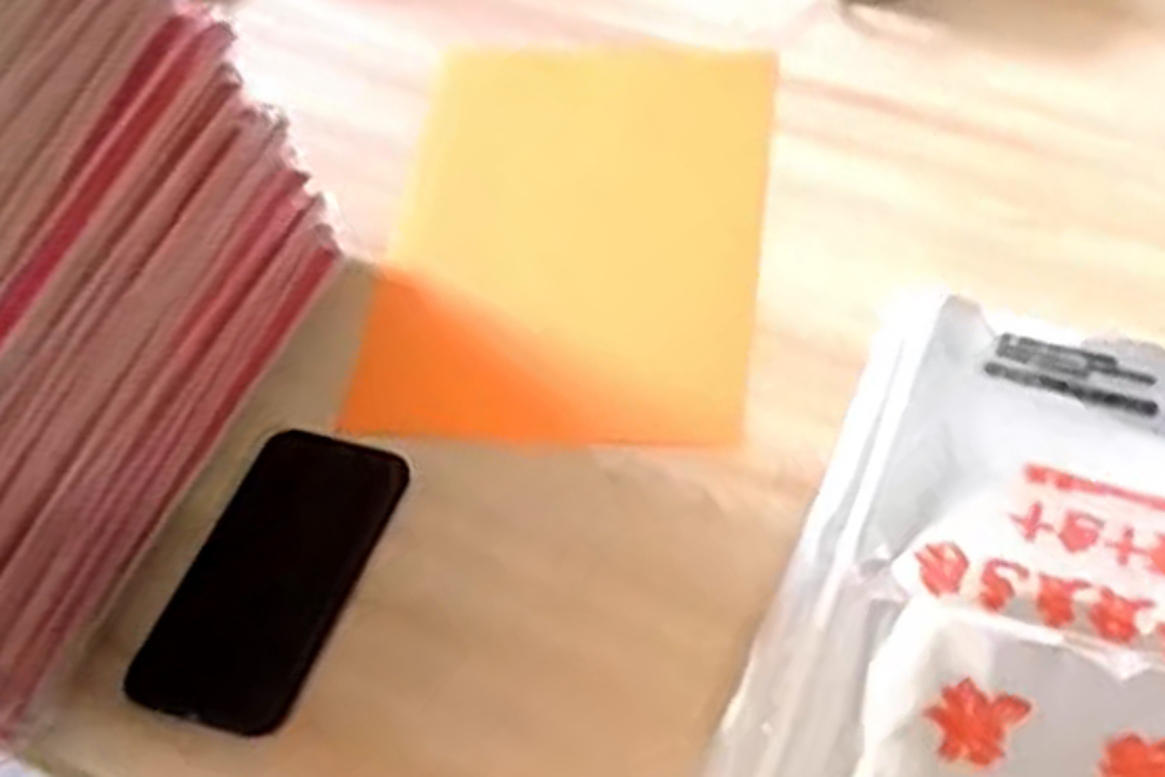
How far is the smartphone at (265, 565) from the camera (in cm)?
68.7
